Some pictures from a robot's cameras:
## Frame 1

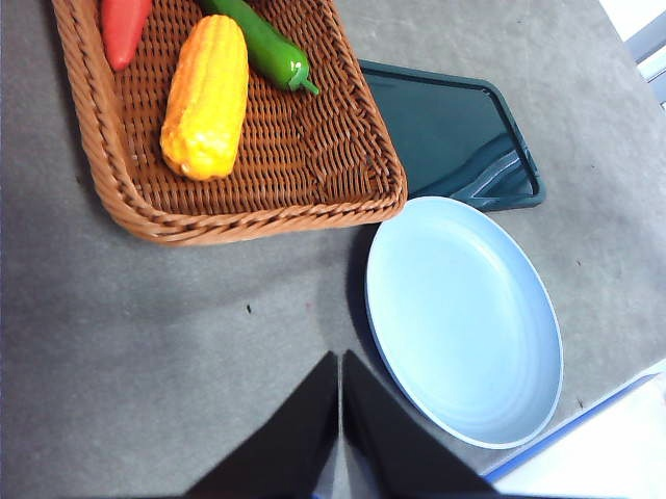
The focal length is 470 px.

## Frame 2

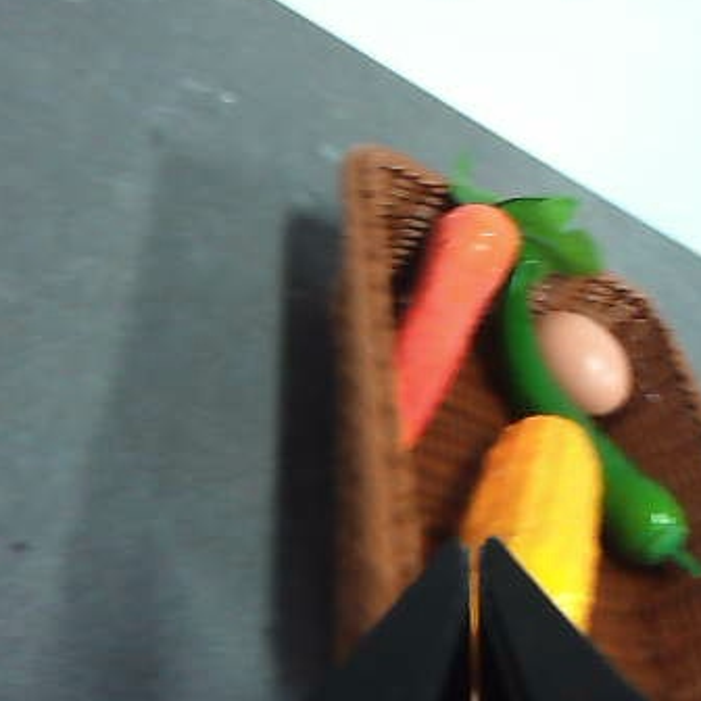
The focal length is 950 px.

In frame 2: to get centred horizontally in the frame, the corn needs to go left.
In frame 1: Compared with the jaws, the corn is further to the left in the image.
